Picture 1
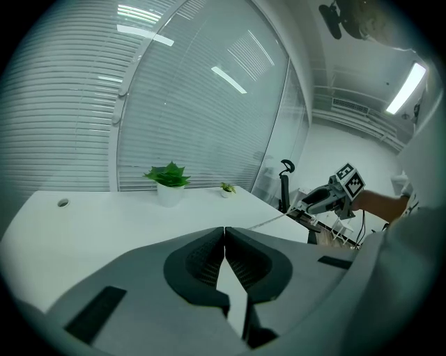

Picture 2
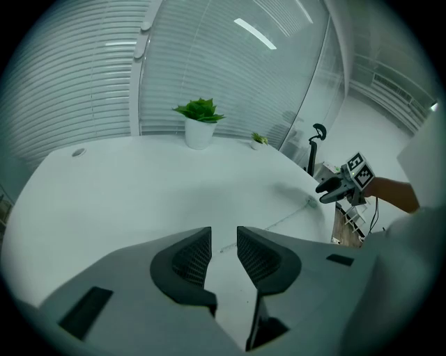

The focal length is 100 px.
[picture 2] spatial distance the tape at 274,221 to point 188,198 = 19cm
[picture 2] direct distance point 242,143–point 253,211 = 42cm
